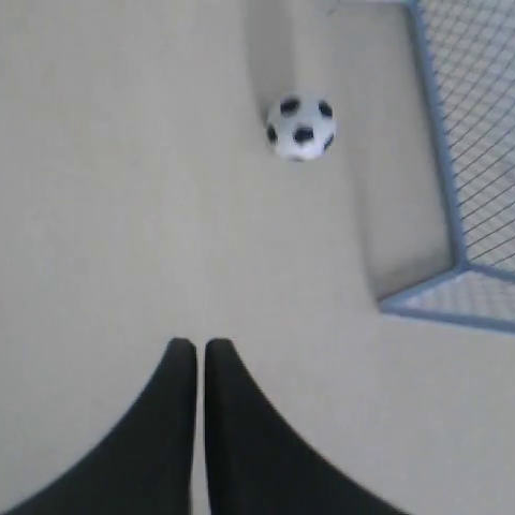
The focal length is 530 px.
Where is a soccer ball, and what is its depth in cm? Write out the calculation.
Position in the image: (300, 122)
Edges: (266, 127), (335, 127)
Size in pixels = 335 - 266 = 69 px
Real size ≈ 3.8 cm
Depth = focal length * real size / size in pixels = 530 * 3.8 / 69 = 29.2 cm
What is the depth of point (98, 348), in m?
0.23
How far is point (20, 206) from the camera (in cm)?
21.7
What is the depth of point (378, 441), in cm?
32.3
